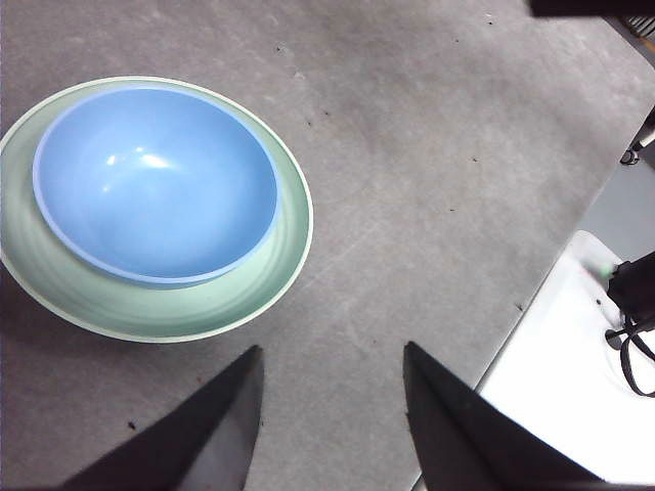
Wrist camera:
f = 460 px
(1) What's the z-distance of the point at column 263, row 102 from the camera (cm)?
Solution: The point at column 263, row 102 appears at a camera distance of 40.8cm.
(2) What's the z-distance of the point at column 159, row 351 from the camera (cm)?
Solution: The point at column 159, row 351 appears at a camera distance of 28.7cm.
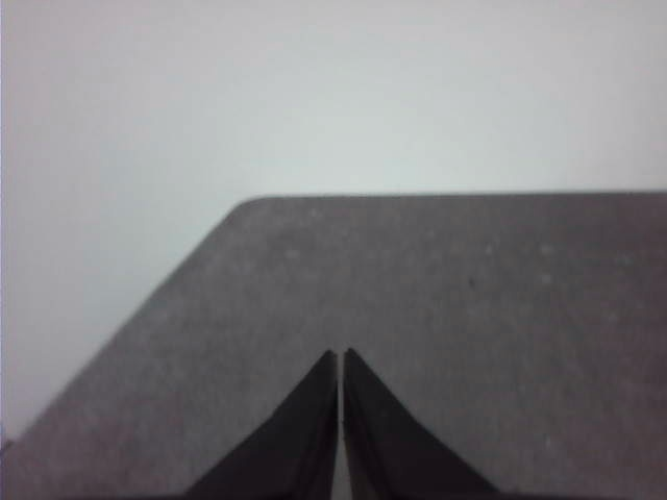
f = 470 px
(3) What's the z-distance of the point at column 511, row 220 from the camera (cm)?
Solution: The point at column 511, row 220 appears at a camera distance of 63.4cm.
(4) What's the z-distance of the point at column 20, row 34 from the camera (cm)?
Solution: The point at column 20, row 34 appears at a camera distance of 68.2cm.
